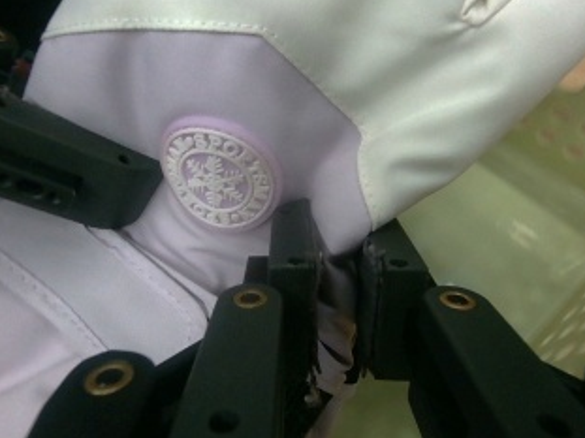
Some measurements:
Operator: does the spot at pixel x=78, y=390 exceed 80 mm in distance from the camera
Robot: no
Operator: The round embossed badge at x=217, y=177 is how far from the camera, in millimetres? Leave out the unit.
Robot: 84
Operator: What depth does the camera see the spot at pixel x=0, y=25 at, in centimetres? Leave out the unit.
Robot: 10.9
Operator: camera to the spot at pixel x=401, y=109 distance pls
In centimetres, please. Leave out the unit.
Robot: 7.6
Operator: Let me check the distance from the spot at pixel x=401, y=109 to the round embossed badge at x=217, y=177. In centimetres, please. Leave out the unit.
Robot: 3.8
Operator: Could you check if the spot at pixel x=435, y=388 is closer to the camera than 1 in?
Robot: no
